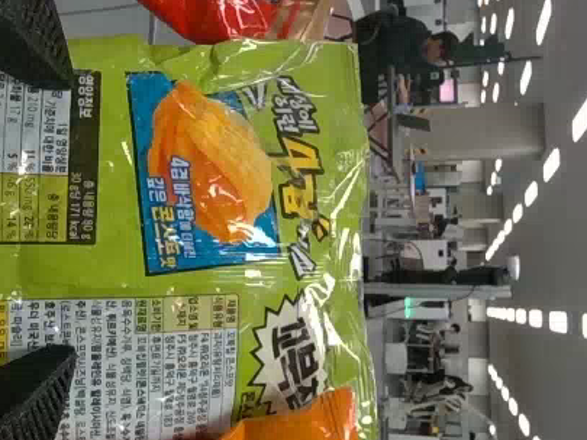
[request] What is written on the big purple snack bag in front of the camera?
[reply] The big snack bag is green rather than purple, and it has Korean writing on it.
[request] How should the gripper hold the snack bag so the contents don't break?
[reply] Gently, without squeezing the middle.
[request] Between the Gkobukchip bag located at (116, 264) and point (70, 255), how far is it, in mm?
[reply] 15 mm
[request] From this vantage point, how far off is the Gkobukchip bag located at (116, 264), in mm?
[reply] 186 mm
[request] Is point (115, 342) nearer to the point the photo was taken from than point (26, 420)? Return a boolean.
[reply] False
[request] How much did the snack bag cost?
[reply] I can't tell from the photo what the snack bag cost.
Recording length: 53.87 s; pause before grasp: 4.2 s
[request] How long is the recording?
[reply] The recording is 53.87 s long.
